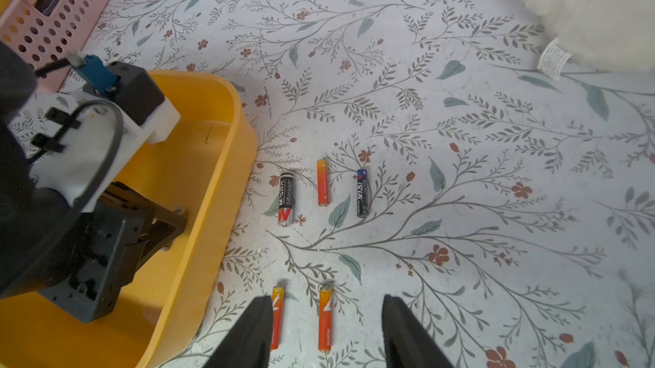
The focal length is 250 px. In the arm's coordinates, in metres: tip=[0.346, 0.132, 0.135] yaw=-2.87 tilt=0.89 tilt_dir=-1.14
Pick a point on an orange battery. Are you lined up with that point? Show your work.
Orange battery: pixel (325, 318)
Spot straight below the gripper: (354, 300)
Offset right in the picture ≈ -0.022 m
Offset up in the picture ≈ -0.013 m
Picture right, in the arm's axes = (cos(yaw), sin(yaw)) = (cos(-2.87), sin(-2.87)) = (-0.963, -0.268)
Picture up, in the arm's axes = (-sin(yaw), cos(yaw)) = (0.268, -0.963)
Move = offset right × picture right + offset up × picture up = -0.022 × (-0.963, -0.268) + (-0.013) × (0.268, -0.963) = (0.018, 0.018) m
New position = tip + move = (0.346, 0.132) + (0.018, 0.018) = (0.364, 0.150) m
Distance to move = √(0.018² + 0.018²) = 0.025 m
Lined up (within 0.02 m)? 0.025 ≥ 0.02, so no
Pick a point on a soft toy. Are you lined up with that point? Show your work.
Soft toy: pixel (604, 8)
Spot straight below the gripper: (354, 300)
Offset right in the picture ≈ 0.210 m
Offset up in the picture ≈ 0.200 m
Picture right, in the arm's axes = (cos(yaw), sin(yaw)) = (cos(-2.87), sin(-2.87)) = (-0.963, -0.268)
Picture up, in the arm's axes = (-sin(yaw), cos(yaw)) = (0.268, -0.963)
Move = offset right × picture right + offset up × picture up = 0.210 × (-0.963, -0.268) + 0.200 × (0.268, -0.963) = (-0.149, -0.249) m
New position = tip + move = (0.346, 0.132) + (-0.149, -0.249) = (0.197, -0.117) m
Distance to move = √((-0.149)² + (-0.249)²) = 0.290 m
Lined up (within 0.02 m)? 0.290 ≥ 0.02, so no
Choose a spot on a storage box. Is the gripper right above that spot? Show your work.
Storage box: pixel (213, 216)
Spot straight below the gripper: (354, 300)
Offset right in the picture ≈ -0.108 m
Offset up in the picture ≈ 0.057 m
Picture right, in the arm's axes = (cos(yaw), sin(yaw)) = (cos(-2.87), sin(-2.87)) = (-0.963, -0.268)
Picture up, in the arm's axes = (-sin(yaw), cos(yaw)) = (0.268, -0.963)
Move = offset right × picture right + offset up × picture up = -0.108 × (-0.963, -0.268) + 0.057 × (0.268, -0.963) = (0.119, -0.026) m
New position = tip + move = (0.346, 0.132) + (0.119, -0.026) = (0.465, 0.106) m
Distance to move = √(0.119² + (-0.026)²) = 0.122 m
Lined up (within 0.02 m)? 0.122 ≥ 0.02, so no
